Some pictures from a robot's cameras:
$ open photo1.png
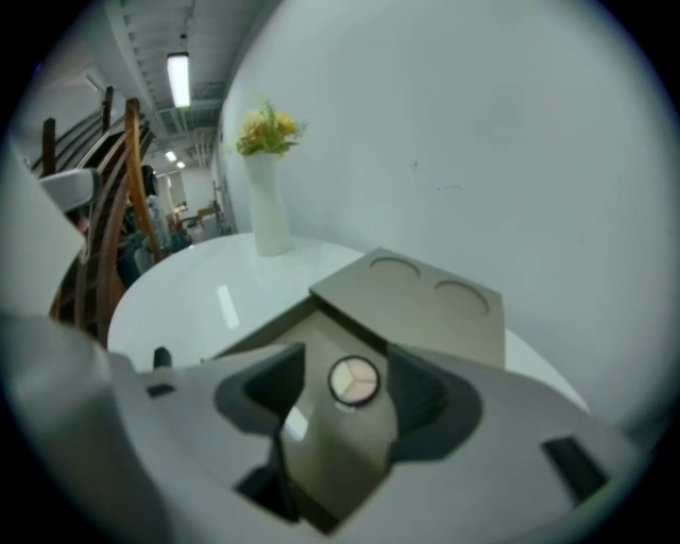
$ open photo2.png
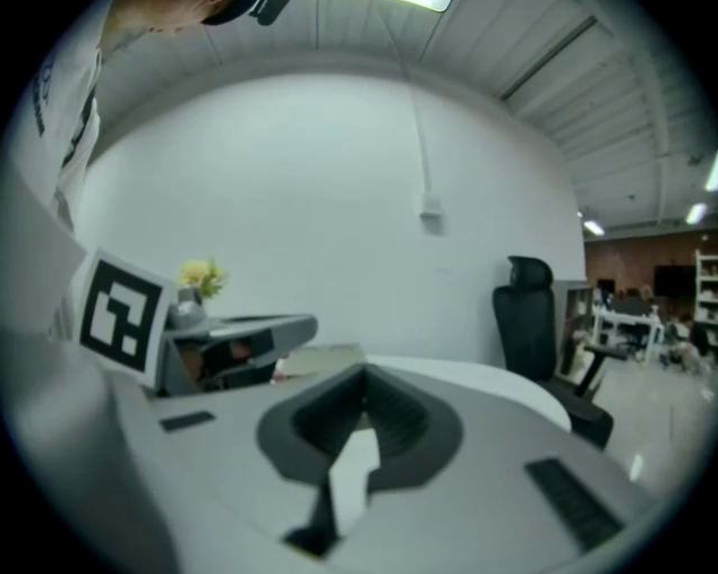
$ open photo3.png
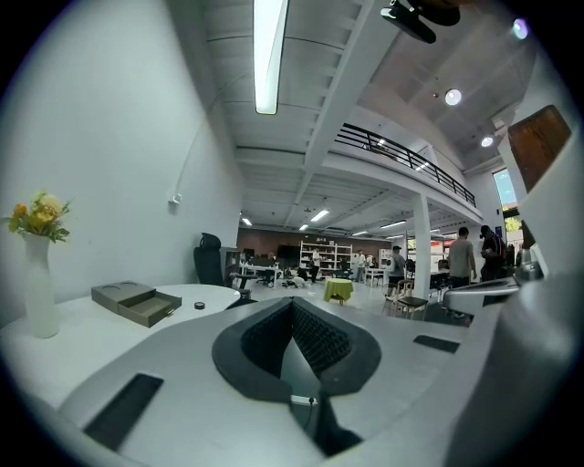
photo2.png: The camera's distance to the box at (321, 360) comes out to 0.469 metres.
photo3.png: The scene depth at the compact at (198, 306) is 0.487 metres.
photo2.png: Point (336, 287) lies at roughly 0.624 metres from the camera.
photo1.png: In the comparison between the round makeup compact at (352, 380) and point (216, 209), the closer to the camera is the round makeup compact at (352, 380).
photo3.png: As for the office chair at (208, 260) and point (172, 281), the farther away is the office chair at (208, 260).
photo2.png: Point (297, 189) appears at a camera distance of 0.582 metres.
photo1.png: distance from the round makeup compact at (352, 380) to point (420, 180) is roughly 0.338 metres
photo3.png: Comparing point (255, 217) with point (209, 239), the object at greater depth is point (255, 217).
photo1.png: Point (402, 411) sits 0.078 metres from the camera.
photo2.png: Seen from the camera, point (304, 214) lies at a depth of 0.592 metres.
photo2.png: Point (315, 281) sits 0.614 metres from the camera.
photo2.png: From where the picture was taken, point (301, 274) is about 0.607 metres away.
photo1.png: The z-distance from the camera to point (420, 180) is 0.269 metres.
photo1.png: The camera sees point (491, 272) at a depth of 0.225 metres.
